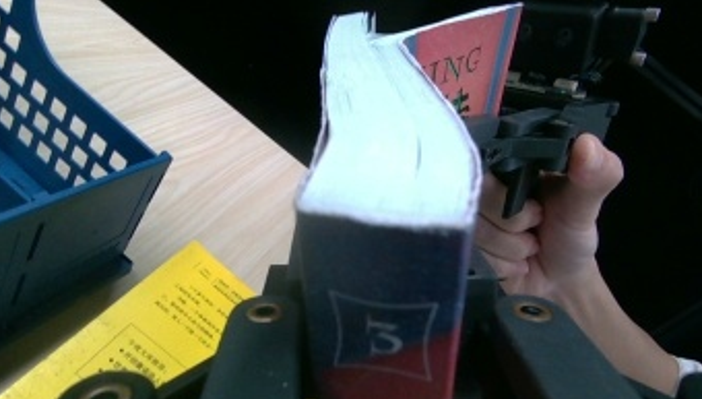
**How far does the surface at (x=614, y=139) sit from the surface at (x=38, y=218)? Roughly is fine. Say it as you would aloud.**
forty-seven inches

**Can you tell how far the surface at (x=616, y=135) is from the camera? Roughly is fine. Say it as you would aloud.**
forty-three inches

**Quick sanity check: the surface at (x=38, y=218) more than 3.6 inches out from the camera?**
yep

**The surface at (x=79, y=110) and the surface at (x=226, y=362): which of them is farther from the lens?**
the surface at (x=79, y=110)

**What's the distance from my viewpoint to the surface at (x=614, y=139)? Roughly is fine. Say it as you would aloud.**
forty-three inches

**From the camera's point of view, is the surface at (x=610, y=385) more than 4 inches away?**
nope

**Is the surface at (x=558, y=346) out past 4.9 inches from the camera?**
nope

